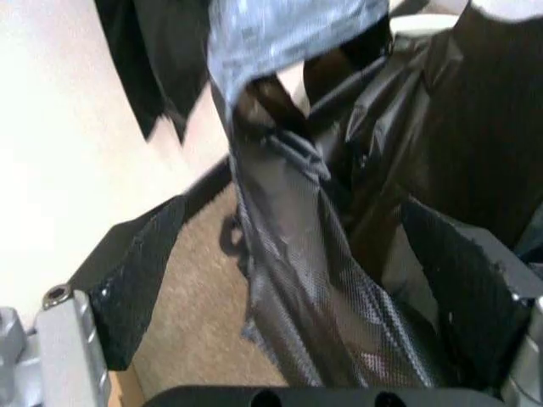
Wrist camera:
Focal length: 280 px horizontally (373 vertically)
Prompt: The spot at [198, 83] — depth? Answer in a sentence.
Response: The spot at [198, 83] appears at a camera distance of 30.9 cm.

Prompt: How far is the spot at [79, 211] from me, looking through this camera? Answer in a sentence.
Response: In this image, the depth of the spot at [79, 211] is roughly 35.8 cm.

Prompt: Is the spot at [166, 320] or is the spot at [114, 35] the farther one from the camera? Answer in a sentence.
Response: Between the spot at [166, 320] and the spot at [114, 35], the one lying at greater depth is the spot at [166, 320].

Prompt: The spot at [103, 119] to the spot at [114, 35], how far? Answer in a sentence.
Response: The distance separating the spot at [103, 119] and the spot at [114, 35] is roughly 13.5 cm.

Prompt: Quick check: how far is the spot at [213, 184] from the spot at [75, 213]? Answer in a sentence.
Response: The spot at [75, 213] lies at a distance from the spot at [213, 184] of about 22.1 cm.

Prompt: Which is further off, the spot at [75, 213] or the spot at [213, 184]? Answer in a sentence.
Response: Comparing the spot at [213, 184] and the spot at [75, 213], the more distant object is the spot at [213, 184].

